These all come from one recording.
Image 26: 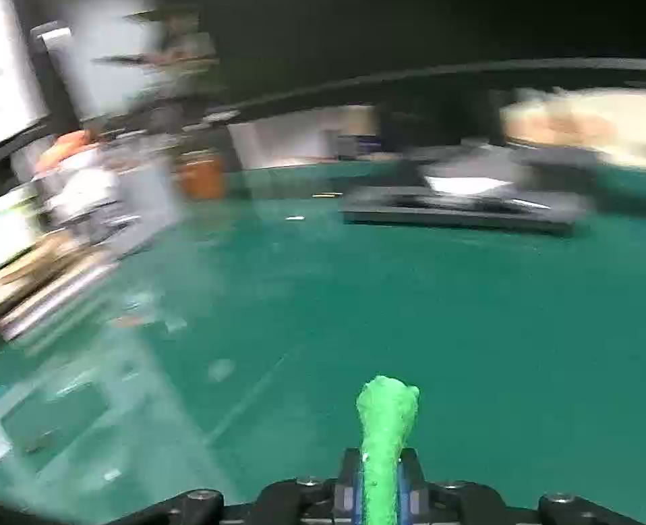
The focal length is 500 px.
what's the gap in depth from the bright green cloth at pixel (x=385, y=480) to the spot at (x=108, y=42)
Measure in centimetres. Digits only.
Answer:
113.1
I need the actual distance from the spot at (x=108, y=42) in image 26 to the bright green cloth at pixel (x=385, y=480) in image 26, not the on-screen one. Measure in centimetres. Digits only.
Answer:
147.0
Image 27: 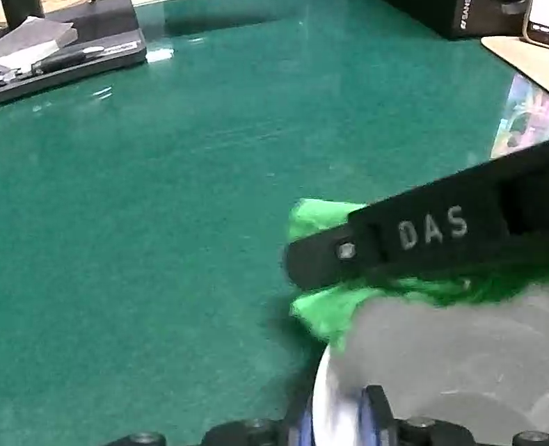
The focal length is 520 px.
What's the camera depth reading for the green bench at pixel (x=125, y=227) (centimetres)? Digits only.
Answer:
26.3
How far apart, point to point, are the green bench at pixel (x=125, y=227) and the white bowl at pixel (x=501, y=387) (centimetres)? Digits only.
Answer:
19.4
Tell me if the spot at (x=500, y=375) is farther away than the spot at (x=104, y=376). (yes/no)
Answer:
no
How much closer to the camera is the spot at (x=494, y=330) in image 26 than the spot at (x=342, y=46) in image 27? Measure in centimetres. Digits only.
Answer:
15.4
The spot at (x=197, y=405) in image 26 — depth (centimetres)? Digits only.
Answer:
28.9
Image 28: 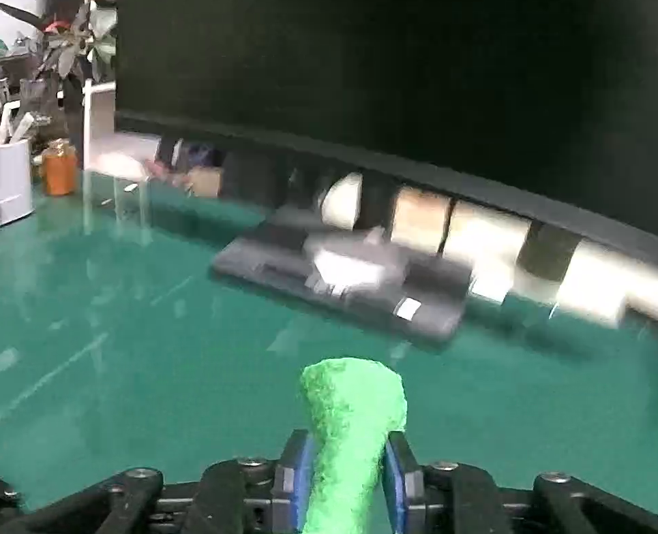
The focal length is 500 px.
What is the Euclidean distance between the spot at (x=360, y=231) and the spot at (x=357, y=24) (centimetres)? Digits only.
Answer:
23.1
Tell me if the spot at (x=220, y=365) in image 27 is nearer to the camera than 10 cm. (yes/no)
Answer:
no
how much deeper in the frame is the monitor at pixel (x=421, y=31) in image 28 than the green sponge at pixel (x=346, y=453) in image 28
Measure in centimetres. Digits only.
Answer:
23.2
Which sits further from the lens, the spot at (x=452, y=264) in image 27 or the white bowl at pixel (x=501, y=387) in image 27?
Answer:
white bowl at pixel (x=501, y=387) in image 27
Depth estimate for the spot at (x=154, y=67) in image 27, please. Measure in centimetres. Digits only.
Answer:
40.3
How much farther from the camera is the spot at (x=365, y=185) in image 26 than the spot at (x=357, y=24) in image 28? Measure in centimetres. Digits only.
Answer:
13.7
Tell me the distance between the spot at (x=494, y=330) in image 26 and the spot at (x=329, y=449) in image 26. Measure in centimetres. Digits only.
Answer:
11.6
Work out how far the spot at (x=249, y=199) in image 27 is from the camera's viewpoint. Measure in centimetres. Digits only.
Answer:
27.6
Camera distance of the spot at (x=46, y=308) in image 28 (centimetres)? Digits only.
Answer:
38.2
